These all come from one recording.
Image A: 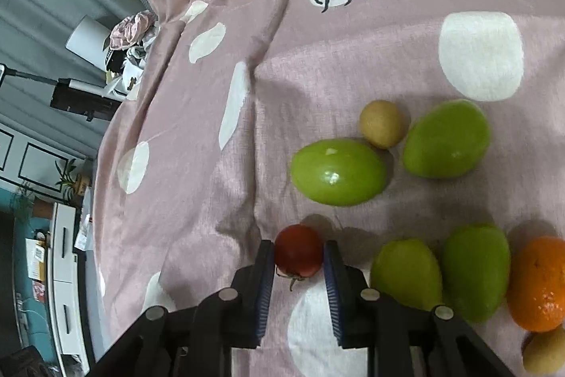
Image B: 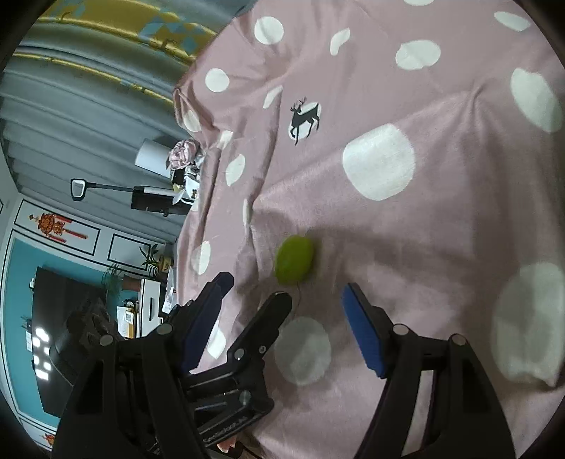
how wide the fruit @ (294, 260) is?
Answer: 3.7 centimetres.
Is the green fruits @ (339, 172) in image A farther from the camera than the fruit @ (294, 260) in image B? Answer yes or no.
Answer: No.
